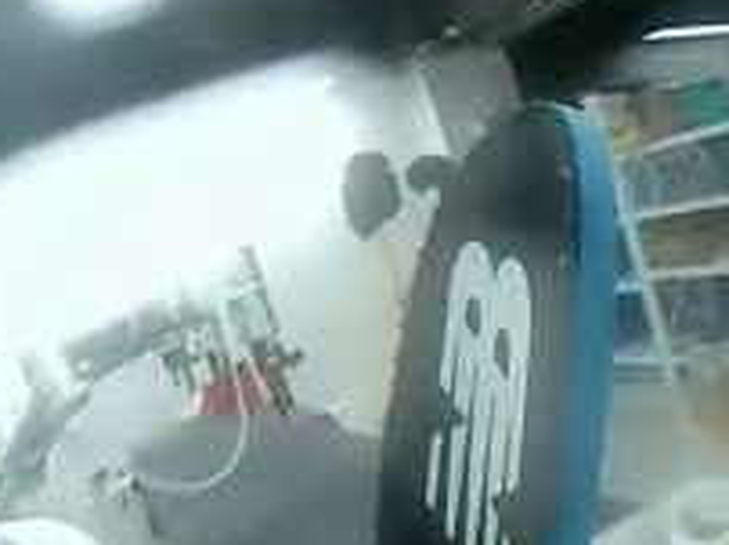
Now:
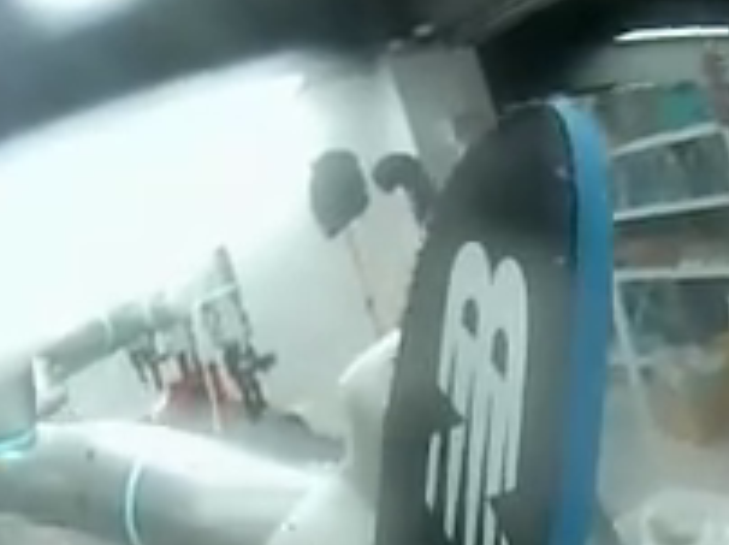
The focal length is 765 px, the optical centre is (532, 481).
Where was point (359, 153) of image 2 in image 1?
[390, 155]
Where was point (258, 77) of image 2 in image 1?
[286, 81]
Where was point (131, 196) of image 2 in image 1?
[162, 200]
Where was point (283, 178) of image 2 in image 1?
[313, 180]
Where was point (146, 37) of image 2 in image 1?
[171, 42]
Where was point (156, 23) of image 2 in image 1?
[182, 27]
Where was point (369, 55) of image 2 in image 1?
[398, 58]
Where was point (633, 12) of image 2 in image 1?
[661, 10]
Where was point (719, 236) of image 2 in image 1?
out of view
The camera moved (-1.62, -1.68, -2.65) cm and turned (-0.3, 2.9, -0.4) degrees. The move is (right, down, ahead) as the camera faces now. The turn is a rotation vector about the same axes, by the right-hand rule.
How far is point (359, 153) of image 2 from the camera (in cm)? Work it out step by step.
In image 1: (390, 155)
Lens distortion: too large to triangulate
Depth ≈ 467.5 cm
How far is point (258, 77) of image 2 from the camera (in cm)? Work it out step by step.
In image 1: (286, 81)
Lens distortion: too large to triangulate
Depth ≈ 417.3 cm
